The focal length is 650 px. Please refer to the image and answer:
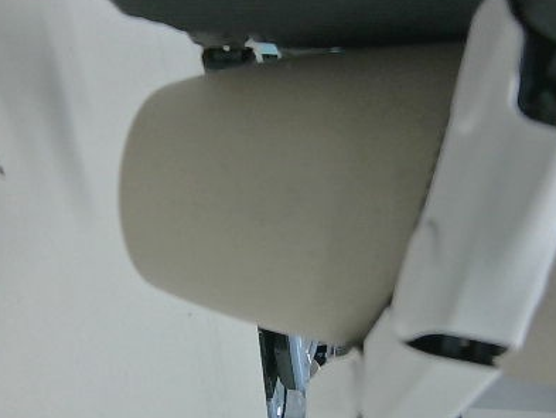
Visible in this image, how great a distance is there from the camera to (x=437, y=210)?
0.085 m

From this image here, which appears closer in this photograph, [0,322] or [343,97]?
[343,97]

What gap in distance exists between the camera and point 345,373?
11.5 cm

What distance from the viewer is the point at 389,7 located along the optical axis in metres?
0.092

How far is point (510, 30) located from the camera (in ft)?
0.239

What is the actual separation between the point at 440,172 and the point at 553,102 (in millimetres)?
17

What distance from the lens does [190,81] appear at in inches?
5.52

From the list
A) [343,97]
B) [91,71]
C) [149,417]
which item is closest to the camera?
[343,97]

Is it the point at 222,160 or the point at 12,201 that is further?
the point at 12,201

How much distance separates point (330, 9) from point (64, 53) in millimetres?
238

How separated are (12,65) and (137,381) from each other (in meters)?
0.198

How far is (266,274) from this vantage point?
11.8 cm

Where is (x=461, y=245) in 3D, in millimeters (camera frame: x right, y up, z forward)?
(24, -5, 83)

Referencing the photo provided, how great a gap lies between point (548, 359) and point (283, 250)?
4.8 cm

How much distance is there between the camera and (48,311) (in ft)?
0.957

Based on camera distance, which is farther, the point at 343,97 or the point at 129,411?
the point at 129,411

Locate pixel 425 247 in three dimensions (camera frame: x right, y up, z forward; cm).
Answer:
(2.0, -0.5, 8.8)

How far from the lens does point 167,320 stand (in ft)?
1.402

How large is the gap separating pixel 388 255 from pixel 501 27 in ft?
0.146

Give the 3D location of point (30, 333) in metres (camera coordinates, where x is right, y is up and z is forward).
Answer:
(-0.104, -0.052, 0.278)

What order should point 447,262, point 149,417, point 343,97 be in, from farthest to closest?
point 149,417
point 343,97
point 447,262

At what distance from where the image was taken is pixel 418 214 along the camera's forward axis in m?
0.103
